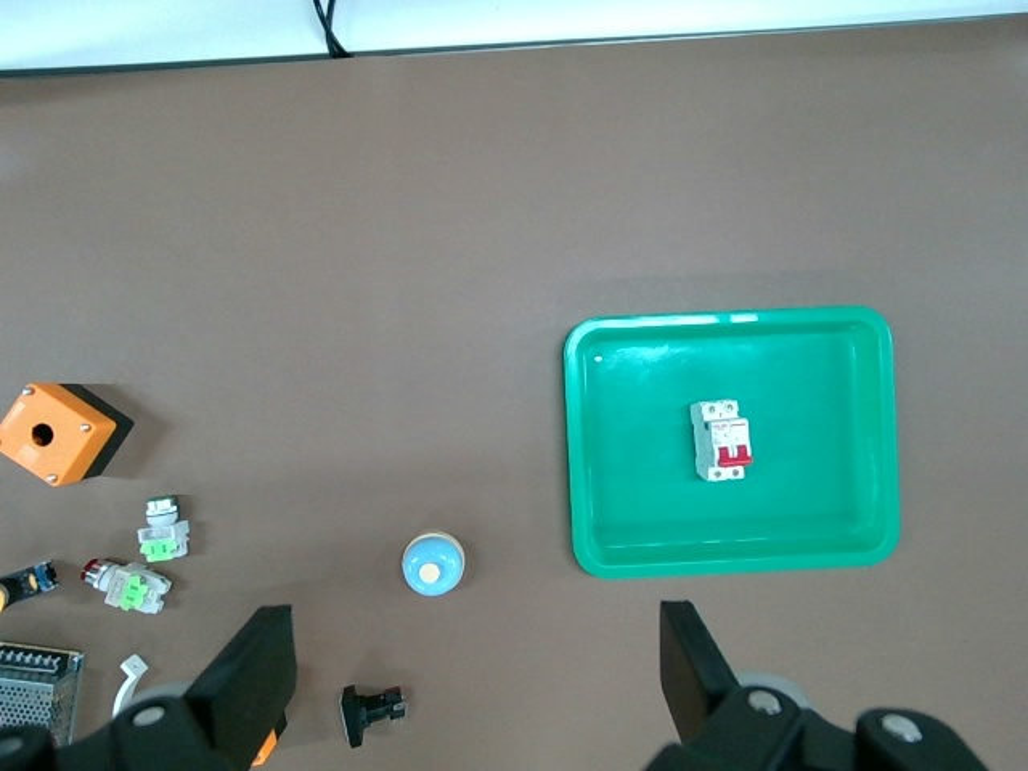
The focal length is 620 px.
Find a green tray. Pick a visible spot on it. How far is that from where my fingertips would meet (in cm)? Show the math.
Where the fingertips would meet: at (476, 614), depth ≈ 16.4 cm
Green tray: at (805, 370), depth ≈ 65.2 cm
Forward = object depth - fingertip depth = 65.2 - 16.4 = 48.8 cm
Right of the fingertips ≈ 31.4 cm
Down from the fingertips ≈ -7.8 cm
Total distance = √(forward² + right² + down²) = √(48.8² + 31.4² + (-7.8)²) = 58.6 cm
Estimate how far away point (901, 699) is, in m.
0.66
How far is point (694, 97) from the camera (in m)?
0.65
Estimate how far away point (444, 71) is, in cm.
65.0
